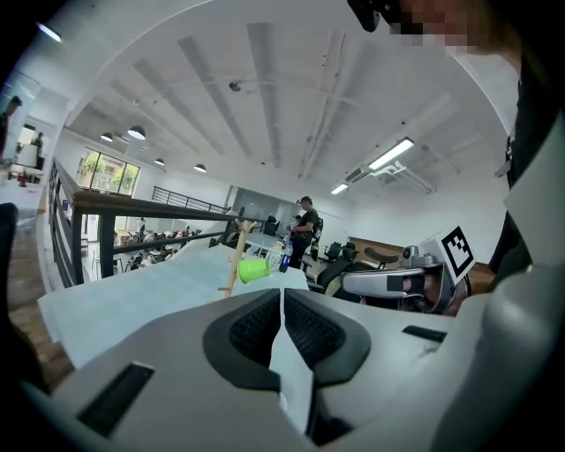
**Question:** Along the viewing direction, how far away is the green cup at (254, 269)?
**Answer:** around 355 mm

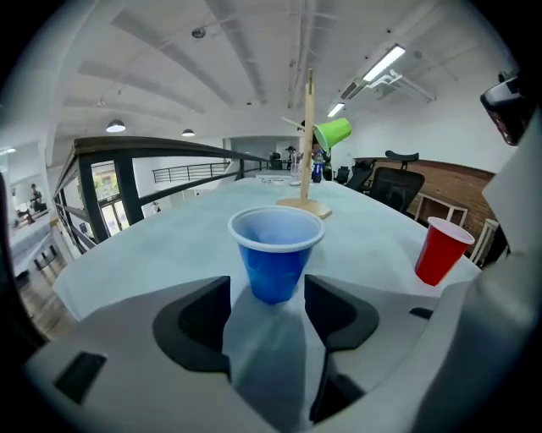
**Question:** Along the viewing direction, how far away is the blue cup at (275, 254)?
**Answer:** around 77 mm

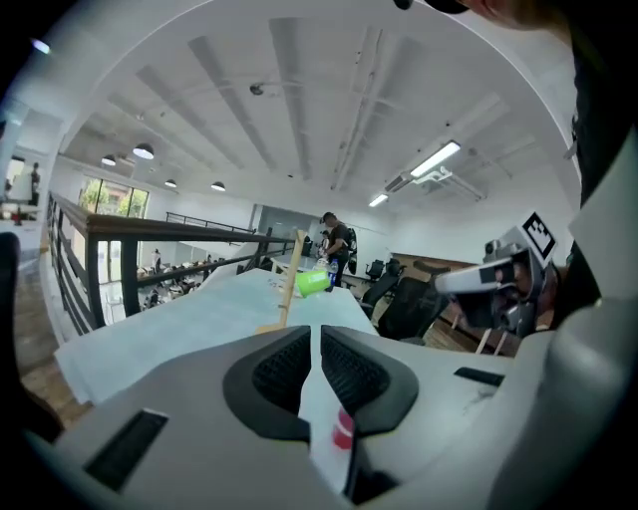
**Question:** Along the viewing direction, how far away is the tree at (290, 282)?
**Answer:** around 410 mm

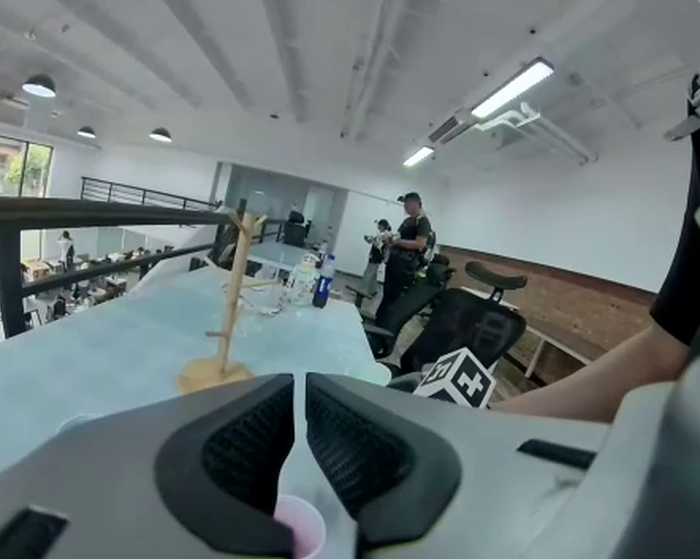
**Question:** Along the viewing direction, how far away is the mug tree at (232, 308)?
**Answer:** around 386 mm

